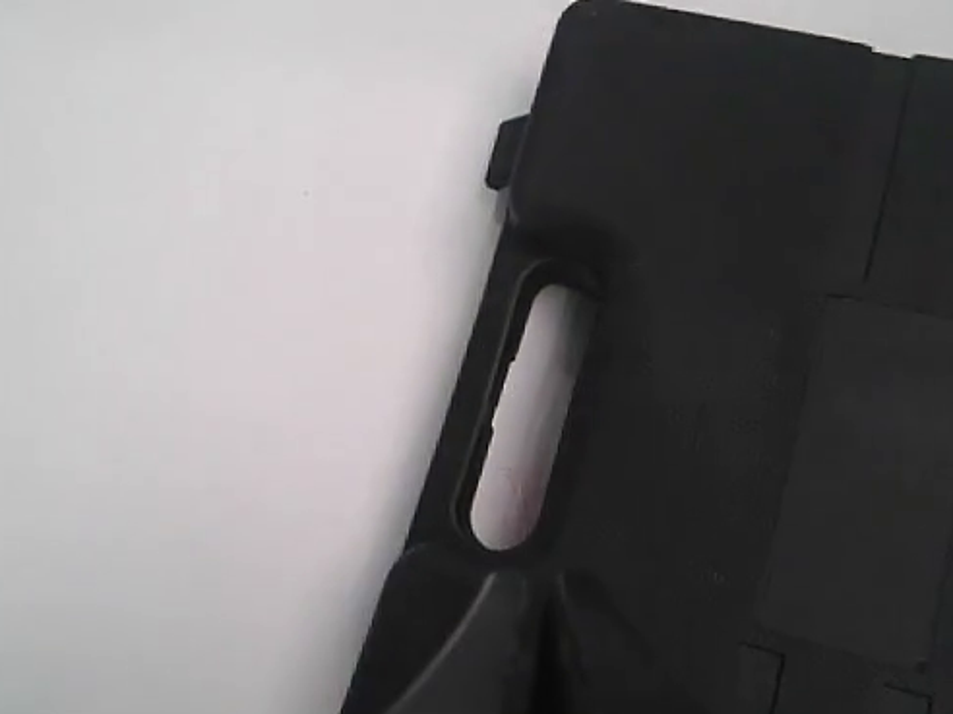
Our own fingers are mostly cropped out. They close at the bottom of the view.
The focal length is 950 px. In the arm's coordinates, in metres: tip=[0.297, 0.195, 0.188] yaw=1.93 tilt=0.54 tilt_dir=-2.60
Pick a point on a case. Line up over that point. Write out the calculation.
Case: pixel (802, 349)
Spot straight below the gripper: (579, 643)
Error right in the image: about 0.064 m
Error up in the image: about 0.084 m
Image right, in the arm's axes = (cos(yaw), sin(yaw)) = (cos(1.93), sin(1.93)) = (-0.352, 0.936)
Image up, in the arm's axes = (-sin(yaw), cos(yaw)) = (-0.936, -0.352)
Move = error right * image right + error up * image up = 0.064 * (-0.352, 0.936) + 0.084 * (-0.936, -0.352) = (-0.101, 0.030) m
Goal = tip + move = (0.297, 0.195) + (-0.101, 0.030) = (0.196, 0.225) m
Length of the move = sqrt((-0.101)^2 + 0.030^2) = 0.105 m
Lined up before moving (within 0.02 m)? 0.105 >= 0.02, so no
